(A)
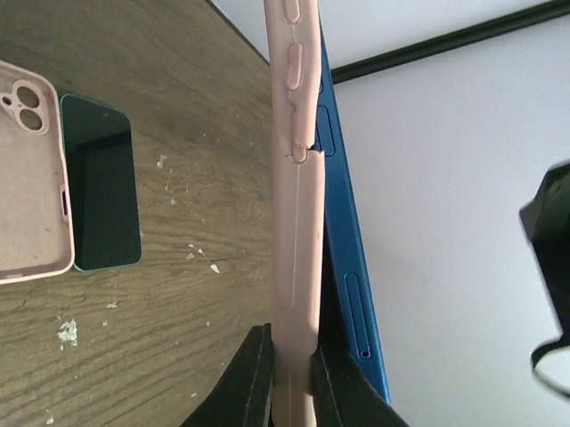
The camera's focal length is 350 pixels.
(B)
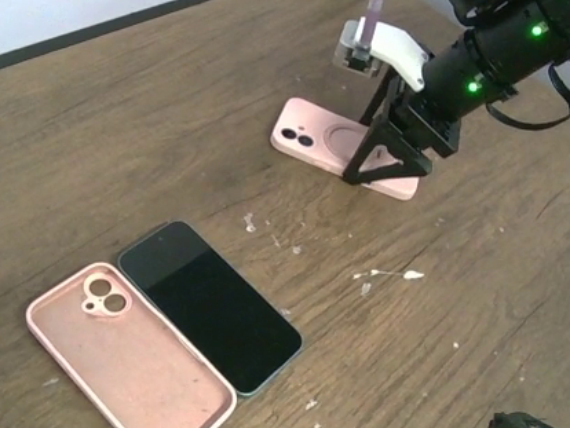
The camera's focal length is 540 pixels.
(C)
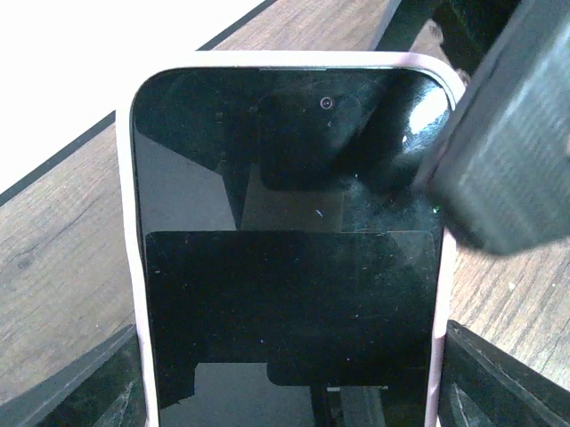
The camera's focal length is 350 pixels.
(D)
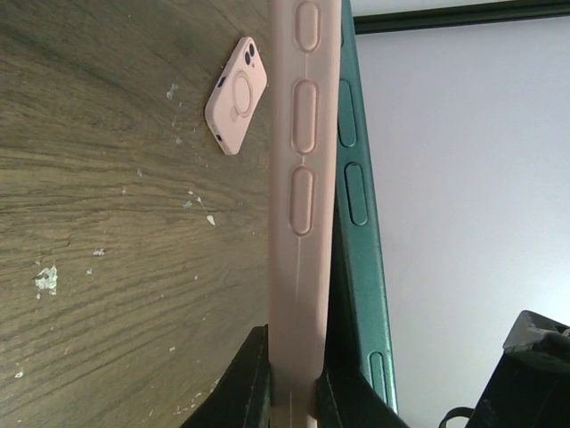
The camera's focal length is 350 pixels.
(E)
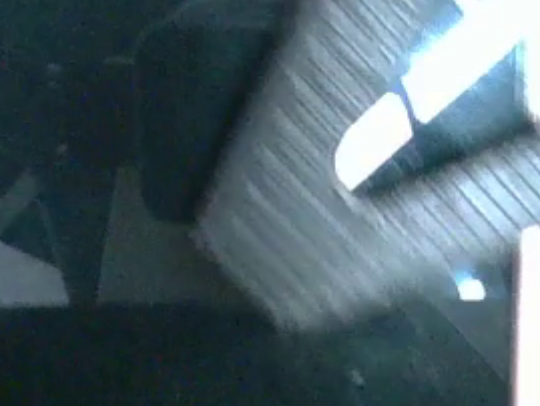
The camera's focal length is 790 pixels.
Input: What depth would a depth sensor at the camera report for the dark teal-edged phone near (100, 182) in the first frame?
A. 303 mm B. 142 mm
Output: A
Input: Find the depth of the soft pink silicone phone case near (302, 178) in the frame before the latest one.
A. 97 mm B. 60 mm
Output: B
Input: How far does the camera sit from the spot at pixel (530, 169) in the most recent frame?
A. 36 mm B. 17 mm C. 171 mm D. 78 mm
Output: D
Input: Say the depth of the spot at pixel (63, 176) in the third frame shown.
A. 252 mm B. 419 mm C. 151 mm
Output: B
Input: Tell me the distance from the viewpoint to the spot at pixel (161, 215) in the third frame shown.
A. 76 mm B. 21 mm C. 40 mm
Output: A
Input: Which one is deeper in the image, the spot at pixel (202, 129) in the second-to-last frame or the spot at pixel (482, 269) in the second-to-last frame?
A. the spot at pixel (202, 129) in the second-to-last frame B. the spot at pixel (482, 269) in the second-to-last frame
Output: B
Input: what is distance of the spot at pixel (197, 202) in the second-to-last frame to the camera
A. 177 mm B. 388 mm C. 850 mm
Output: B
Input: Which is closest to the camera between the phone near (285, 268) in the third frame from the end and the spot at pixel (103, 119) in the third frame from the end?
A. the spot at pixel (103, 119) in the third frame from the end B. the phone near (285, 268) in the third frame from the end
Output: B
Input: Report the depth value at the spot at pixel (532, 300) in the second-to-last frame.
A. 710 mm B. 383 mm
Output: A
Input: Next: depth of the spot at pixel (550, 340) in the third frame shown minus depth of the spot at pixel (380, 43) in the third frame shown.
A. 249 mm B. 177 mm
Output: B
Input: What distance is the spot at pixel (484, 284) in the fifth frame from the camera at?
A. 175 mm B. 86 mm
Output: B
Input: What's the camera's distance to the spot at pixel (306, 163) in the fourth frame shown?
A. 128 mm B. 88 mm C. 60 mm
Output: C
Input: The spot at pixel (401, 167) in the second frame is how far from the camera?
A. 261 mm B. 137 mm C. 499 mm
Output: C
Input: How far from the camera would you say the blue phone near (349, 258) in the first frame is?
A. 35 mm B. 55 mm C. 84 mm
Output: C
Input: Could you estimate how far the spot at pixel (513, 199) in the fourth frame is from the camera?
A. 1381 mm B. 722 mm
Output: B
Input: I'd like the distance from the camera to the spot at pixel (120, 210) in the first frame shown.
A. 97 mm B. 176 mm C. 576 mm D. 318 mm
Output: D
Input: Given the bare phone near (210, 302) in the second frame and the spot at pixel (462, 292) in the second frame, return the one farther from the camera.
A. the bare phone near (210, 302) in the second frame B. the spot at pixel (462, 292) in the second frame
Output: B
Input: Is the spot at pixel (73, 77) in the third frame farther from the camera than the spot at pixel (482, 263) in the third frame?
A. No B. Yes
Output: B
